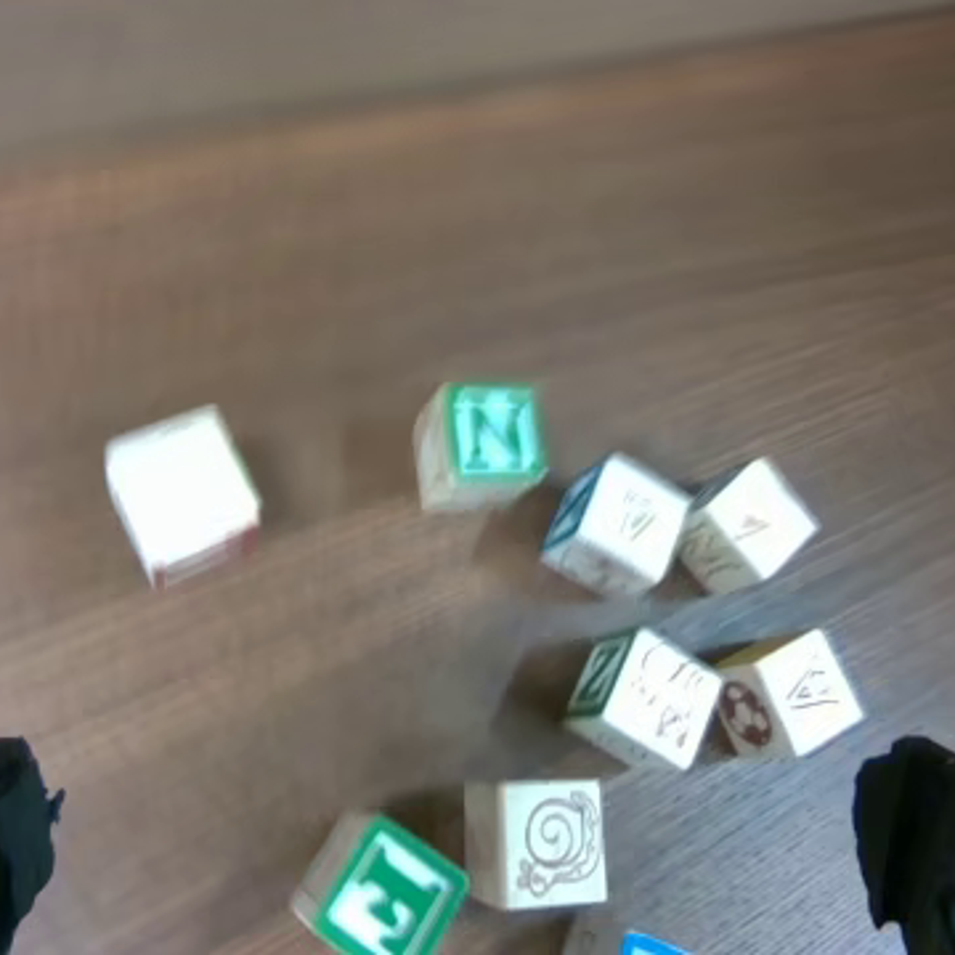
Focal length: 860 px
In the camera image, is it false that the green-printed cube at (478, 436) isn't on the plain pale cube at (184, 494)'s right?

Yes

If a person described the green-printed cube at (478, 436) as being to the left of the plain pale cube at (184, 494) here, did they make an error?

Yes

